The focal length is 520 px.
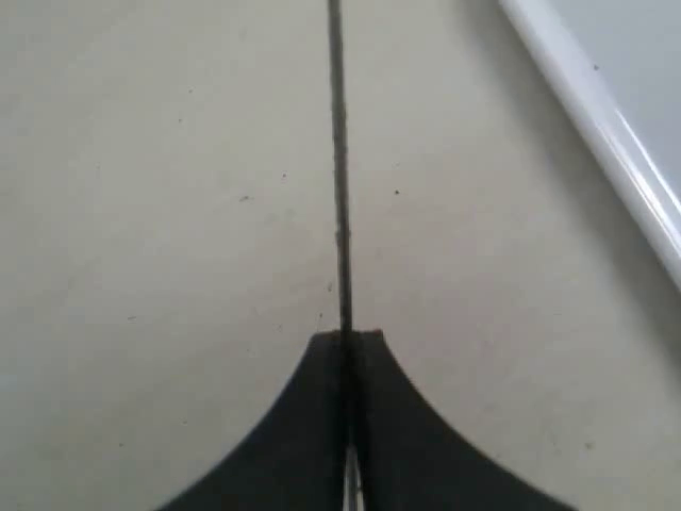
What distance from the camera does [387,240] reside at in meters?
0.232

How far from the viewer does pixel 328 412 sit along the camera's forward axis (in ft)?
0.271

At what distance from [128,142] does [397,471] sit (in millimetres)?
251

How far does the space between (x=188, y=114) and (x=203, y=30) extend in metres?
0.044

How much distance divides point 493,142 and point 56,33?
245mm

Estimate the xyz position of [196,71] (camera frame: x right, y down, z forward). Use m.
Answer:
(-0.072, -0.081, 0.268)

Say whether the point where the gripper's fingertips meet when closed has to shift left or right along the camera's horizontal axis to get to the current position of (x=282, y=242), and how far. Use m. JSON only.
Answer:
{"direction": "left", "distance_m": 0.028}

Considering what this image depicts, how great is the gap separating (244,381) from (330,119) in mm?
128

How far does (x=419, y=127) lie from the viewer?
23.4cm

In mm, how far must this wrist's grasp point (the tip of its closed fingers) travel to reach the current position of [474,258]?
118

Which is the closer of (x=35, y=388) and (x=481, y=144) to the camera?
(x=481, y=144)

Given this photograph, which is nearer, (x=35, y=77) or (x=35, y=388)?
(x=35, y=388)

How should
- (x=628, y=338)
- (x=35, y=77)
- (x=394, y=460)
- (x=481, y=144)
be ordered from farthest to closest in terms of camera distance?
(x=35, y=77)
(x=481, y=144)
(x=628, y=338)
(x=394, y=460)

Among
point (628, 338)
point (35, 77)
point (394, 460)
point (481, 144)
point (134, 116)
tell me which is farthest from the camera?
point (35, 77)

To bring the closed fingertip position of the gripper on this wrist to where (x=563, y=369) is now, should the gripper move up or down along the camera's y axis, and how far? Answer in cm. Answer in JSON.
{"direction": "down", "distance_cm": 2.2}

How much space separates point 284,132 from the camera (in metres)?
0.251

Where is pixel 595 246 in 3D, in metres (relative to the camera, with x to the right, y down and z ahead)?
(0.102, 0.006, 0.209)

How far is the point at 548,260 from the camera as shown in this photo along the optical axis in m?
0.213

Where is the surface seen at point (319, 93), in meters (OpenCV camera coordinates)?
(-0.009, -0.066, 0.248)

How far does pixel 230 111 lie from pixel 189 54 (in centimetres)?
3.9

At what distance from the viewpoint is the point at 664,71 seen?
20.8 cm

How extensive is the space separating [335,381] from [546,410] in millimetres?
147

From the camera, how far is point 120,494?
0.252m

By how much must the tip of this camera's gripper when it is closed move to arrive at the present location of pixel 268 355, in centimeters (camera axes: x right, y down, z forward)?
(-3.3, 2.5, 12.1)

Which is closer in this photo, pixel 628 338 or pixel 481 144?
pixel 628 338

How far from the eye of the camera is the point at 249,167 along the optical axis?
25.4 cm

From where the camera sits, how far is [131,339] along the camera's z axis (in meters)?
0.260
